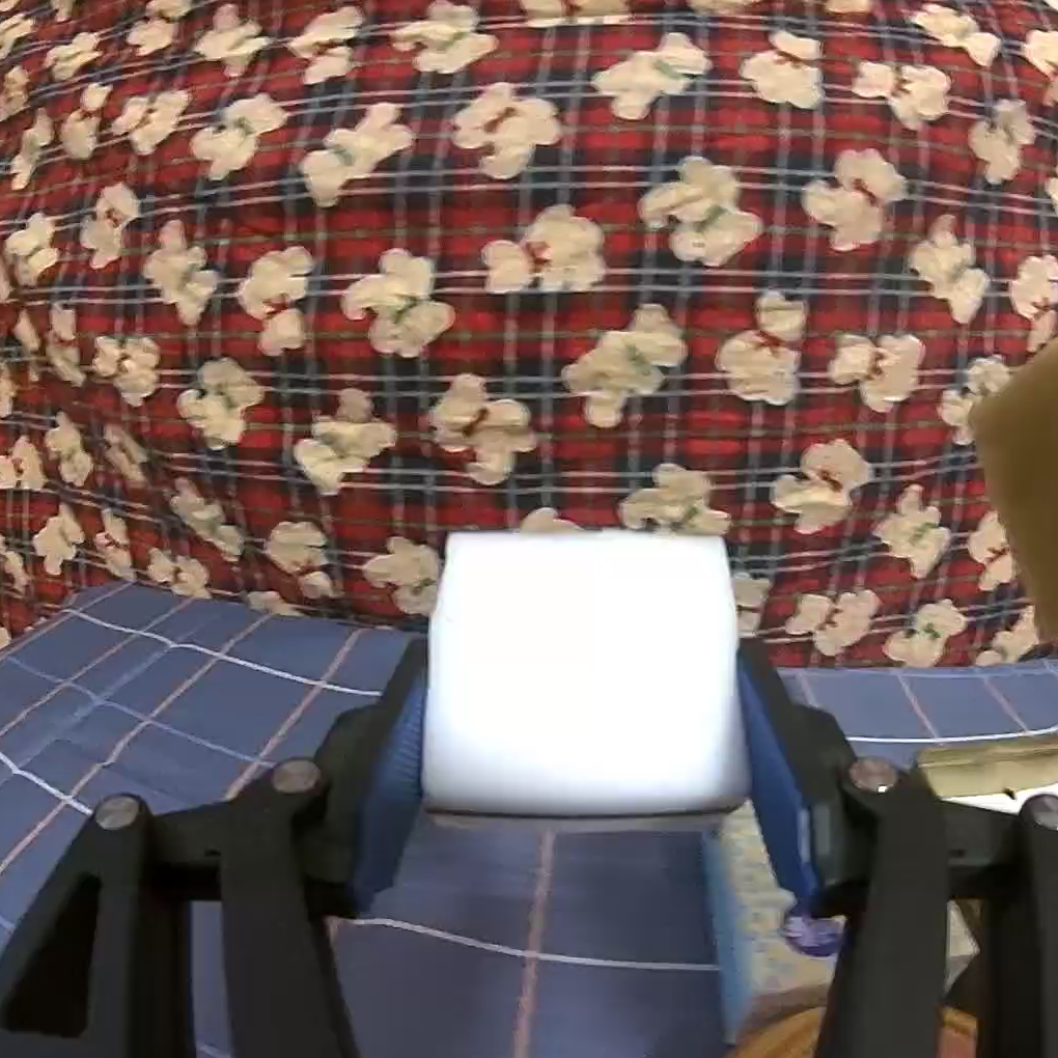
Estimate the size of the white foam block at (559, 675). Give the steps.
True span ≈ 5.3 cm
Edge pixels: (428, 677), (734, 673)
Span in pixels = sqrt((734 - 428)^2 + (677 - 673)^2) = 306 px
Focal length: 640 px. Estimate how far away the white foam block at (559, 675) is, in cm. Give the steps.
Distance from the camera = focal length * true span / span in pixels = 640 * 5.3 / 306 = 11.1 cm
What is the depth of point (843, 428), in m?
0.430
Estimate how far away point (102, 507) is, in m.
0.491
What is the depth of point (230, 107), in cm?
36.7
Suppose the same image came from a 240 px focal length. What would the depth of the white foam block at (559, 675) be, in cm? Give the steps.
Distance from the camera = focal length * true span / span in pixels = 240 * 5.3 / 306 = 4.2 cm
